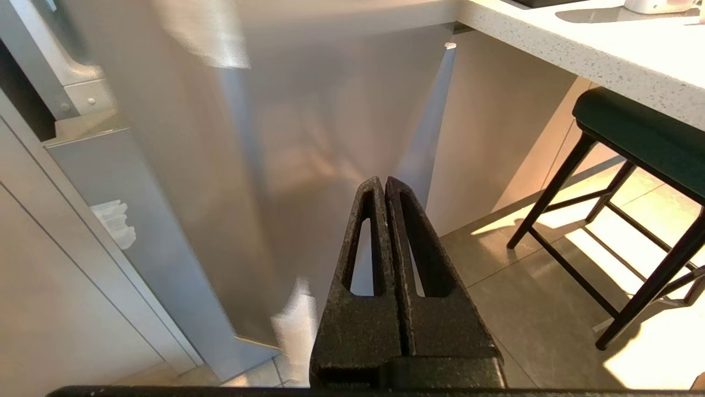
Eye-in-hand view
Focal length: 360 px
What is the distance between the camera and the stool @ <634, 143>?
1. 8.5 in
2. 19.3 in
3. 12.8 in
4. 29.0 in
4
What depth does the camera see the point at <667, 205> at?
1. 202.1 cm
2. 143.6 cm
2
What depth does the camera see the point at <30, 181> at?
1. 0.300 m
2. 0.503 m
2
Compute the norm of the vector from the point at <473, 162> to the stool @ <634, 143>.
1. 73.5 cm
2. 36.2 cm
2
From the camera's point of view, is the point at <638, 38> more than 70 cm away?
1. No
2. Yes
1
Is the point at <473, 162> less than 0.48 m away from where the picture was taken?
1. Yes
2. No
2
